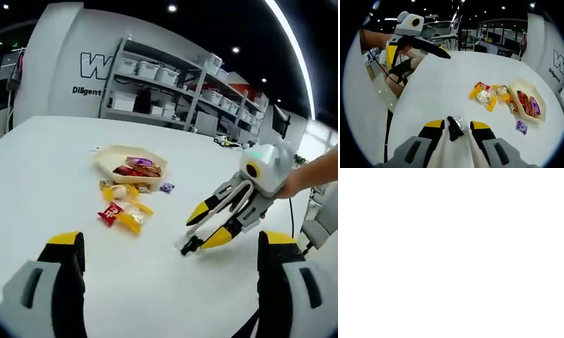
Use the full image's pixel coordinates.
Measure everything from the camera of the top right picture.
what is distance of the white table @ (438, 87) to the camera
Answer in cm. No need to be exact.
23 cm.

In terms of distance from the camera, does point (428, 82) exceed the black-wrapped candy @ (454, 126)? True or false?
True.

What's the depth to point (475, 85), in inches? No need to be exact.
10 in.

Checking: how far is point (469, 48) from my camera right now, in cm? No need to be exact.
387 cm.

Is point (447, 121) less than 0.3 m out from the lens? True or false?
True.

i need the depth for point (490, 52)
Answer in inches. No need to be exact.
78 in.

